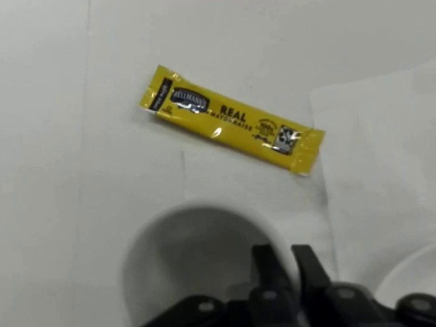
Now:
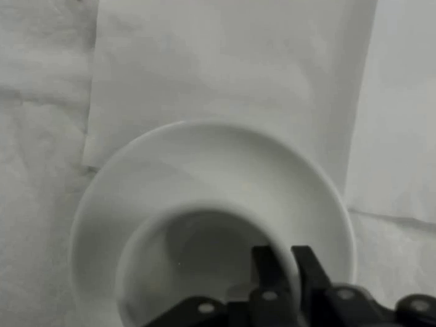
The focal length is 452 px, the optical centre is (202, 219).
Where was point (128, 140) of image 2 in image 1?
[375, 268]
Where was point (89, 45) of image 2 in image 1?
[321, 207]
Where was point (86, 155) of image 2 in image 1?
hidden
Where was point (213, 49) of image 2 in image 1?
[423, 181]
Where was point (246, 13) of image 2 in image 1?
out of view
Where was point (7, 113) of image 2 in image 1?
hidden
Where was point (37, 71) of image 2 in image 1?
[287, 237]
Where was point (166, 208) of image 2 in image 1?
hidden
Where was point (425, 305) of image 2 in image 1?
on the gripper
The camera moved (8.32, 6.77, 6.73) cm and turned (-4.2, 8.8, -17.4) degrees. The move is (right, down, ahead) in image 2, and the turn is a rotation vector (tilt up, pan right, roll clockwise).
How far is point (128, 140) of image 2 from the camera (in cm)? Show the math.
Match in image 1: (375, 268)
Lens distortion: small
Corrected for the turn = (375, 268) rotated by (4.2, -8.8, 17.4) degrees = (283, 271)
Shift in x = 283 - 128 = 155 px
Pixels from centre = 283 - 202 = 81 px
Depth = (focal length * move right - pixels from centre * move ahead) / shift = (452 * 8.32 - 81 * 6.73) / 155 = (3760.64 - 545.13) / 155 = 3215.51 / 155 = 20.7 cm
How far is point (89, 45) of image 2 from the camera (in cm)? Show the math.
Match in image 1: (321, 207)
Lens distortion: small
Corrected for the turn = (321, 207) rotated by (4.2, -8.8, 17.4) degrees = (253, 200)
Shift in x = 253 - 89 = 164 px
Pixels from centre = 253 - 202 = 51 px
Depth = (focal length * move right - pixels from centre * move ahead) / shift = (452 * 8.32 - 51 * 6.73) / 164 = (3760.64 - 343.23) / 164 = 3417.41 / 164 = 20.8 cm
